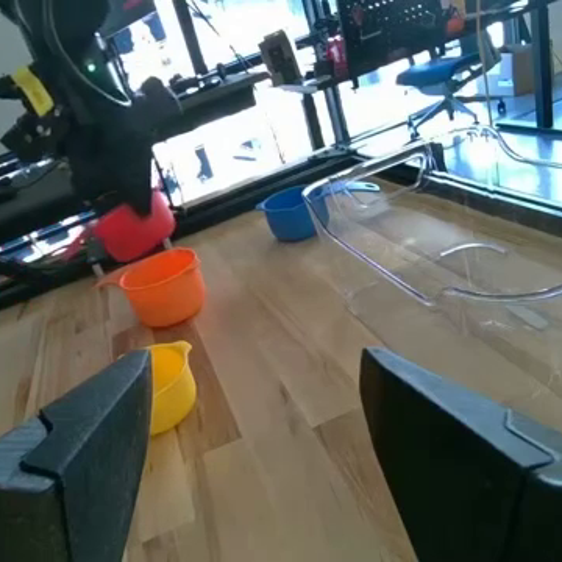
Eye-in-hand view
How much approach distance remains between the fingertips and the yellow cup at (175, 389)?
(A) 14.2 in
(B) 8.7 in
(B) 8.7 in
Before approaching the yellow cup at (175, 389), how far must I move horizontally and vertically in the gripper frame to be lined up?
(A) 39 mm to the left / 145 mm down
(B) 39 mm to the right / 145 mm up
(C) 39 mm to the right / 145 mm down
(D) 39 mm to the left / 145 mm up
(A) 39 mm to the left / 145 mm down
